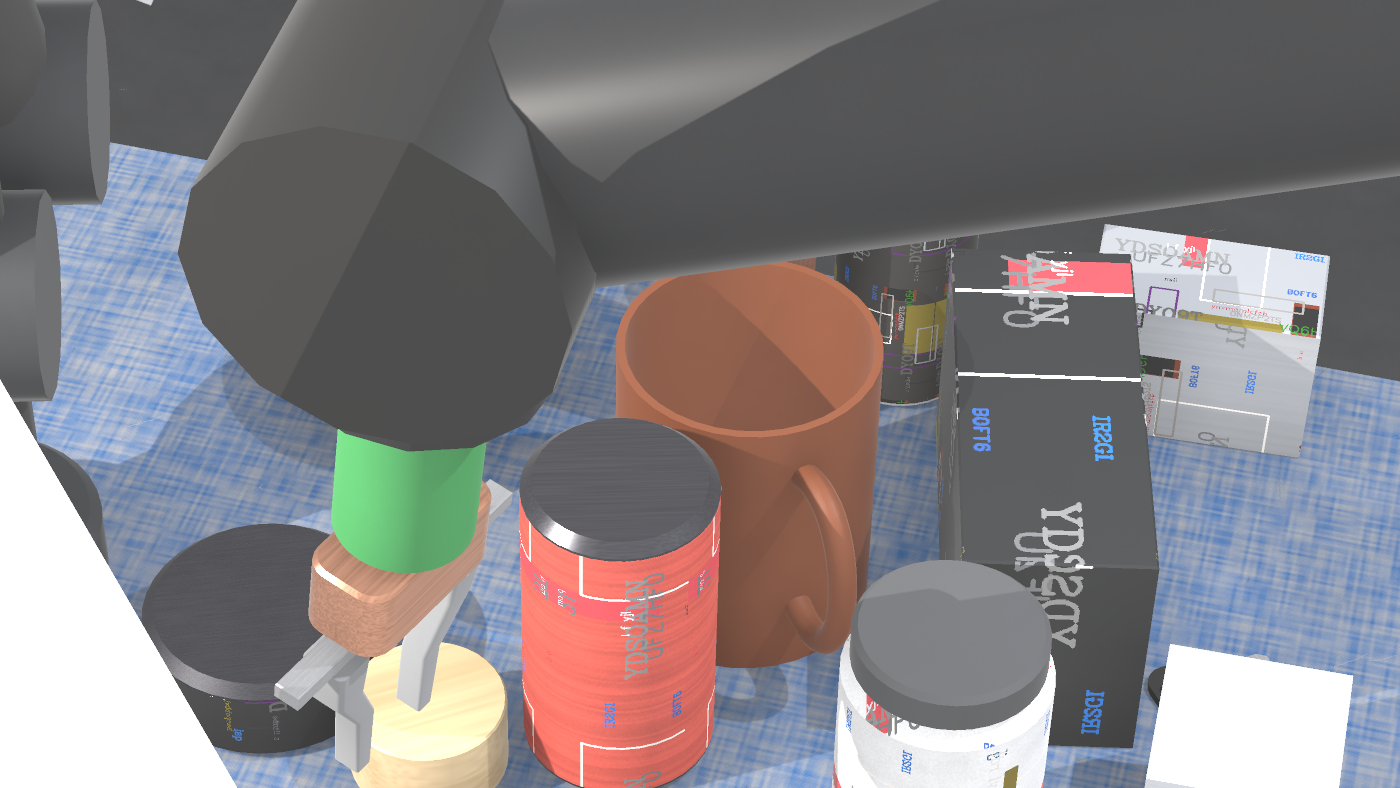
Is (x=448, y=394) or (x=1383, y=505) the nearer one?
(x=448, y=394)

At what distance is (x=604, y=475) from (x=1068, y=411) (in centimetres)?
17.6

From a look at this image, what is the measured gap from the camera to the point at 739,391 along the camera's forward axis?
4.379 feet

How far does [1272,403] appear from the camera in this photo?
54.05 inches

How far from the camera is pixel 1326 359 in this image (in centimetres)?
275.5

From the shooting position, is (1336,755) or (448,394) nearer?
(448,394)

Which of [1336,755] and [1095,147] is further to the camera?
[1336,755]

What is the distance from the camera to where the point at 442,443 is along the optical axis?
95.9 centimetres

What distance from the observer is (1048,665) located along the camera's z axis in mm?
1152

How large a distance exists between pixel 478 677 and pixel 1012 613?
204 millimetres

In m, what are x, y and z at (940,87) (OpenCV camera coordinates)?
(0.055, -0.070, 0.841)

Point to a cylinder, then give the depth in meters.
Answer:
[439, 732], 1.240 meters

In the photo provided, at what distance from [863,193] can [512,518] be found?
1.696 feet

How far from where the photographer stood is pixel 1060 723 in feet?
4.173

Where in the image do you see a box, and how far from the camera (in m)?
[1225, 337], 1.356 m

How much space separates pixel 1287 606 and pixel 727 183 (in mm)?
523

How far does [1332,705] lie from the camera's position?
3.984 ft

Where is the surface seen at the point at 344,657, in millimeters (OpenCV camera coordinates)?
(-101, 74, 1040)

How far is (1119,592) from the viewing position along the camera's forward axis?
122.7 cm
